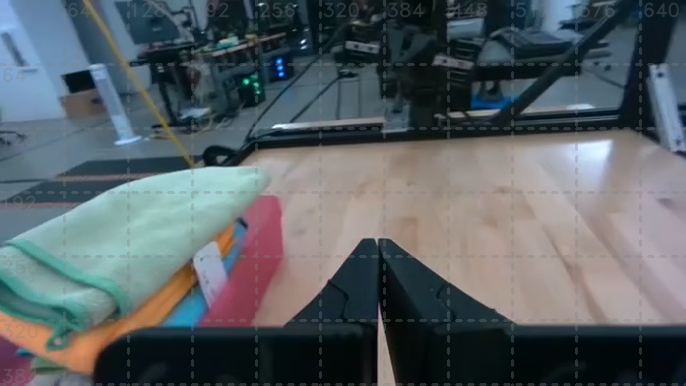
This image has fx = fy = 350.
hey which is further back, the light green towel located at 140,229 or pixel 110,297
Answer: The light green towel located at 140,229.
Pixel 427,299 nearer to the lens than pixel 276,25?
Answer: Yes.
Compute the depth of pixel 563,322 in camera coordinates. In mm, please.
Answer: Roughly 280 mm.
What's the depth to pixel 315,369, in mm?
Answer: Roughly 36 mm.
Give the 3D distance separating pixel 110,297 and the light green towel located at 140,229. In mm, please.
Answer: Roughly 60 mm.
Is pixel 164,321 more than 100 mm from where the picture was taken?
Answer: Yes.
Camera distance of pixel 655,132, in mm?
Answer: Roughly 561 mm.
